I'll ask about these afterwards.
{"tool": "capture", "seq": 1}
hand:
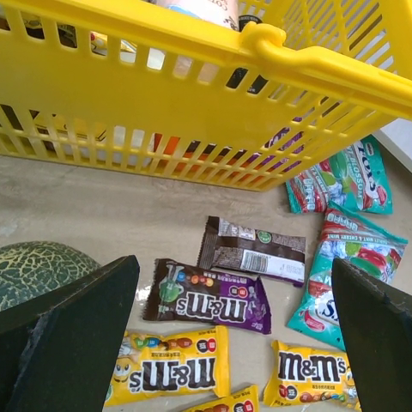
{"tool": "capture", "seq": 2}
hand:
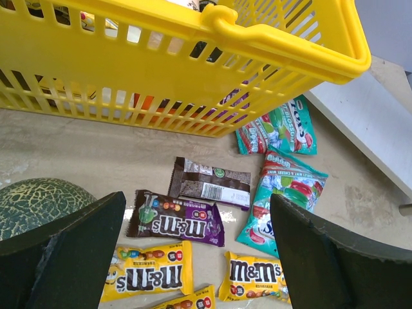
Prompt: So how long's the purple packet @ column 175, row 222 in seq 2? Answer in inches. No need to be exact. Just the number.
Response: 5

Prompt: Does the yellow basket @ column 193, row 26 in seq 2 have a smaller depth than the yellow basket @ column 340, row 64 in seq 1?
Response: Yes.

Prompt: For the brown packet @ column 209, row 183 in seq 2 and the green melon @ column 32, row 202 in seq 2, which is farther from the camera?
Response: brown packet

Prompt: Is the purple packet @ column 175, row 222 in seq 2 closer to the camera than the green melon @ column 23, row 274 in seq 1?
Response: No.

